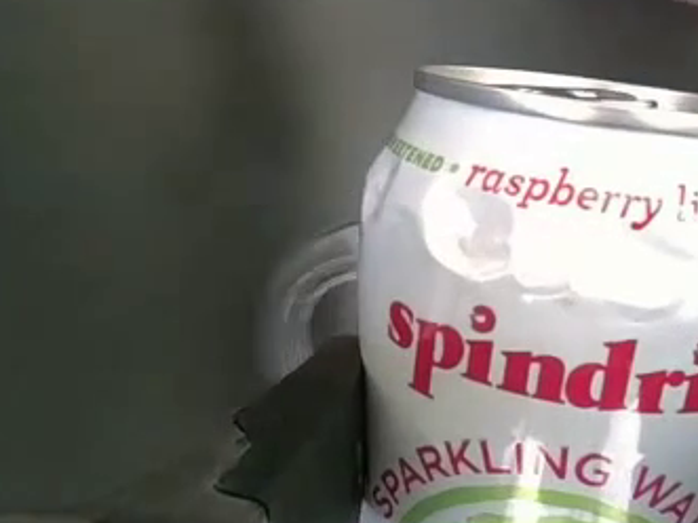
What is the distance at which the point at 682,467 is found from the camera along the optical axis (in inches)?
3.05

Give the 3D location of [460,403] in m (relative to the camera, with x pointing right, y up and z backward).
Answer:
(0.014, -0.017, -0.081)

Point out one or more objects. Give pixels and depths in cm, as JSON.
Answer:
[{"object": "pink-and-white can", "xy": [587, 321], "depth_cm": 7.2}]

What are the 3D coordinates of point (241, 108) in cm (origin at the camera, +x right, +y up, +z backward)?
(-4.6, 6.8, -31.3)

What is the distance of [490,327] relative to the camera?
77mm

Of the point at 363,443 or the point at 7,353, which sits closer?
the point at 363,443

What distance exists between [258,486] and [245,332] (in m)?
0.24

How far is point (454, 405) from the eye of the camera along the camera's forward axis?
0.08 meters

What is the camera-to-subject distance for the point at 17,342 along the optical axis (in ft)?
0.96

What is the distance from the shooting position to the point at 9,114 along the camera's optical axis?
30.0cm

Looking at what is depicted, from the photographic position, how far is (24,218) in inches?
11.68

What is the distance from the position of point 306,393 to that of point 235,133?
0.24 metres

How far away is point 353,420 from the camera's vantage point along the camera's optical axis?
87 mm

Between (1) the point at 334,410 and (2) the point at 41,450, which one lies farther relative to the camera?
(2) the point at 41,450

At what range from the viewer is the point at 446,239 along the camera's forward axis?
0.08 metres

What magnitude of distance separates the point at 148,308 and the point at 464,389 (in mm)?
239
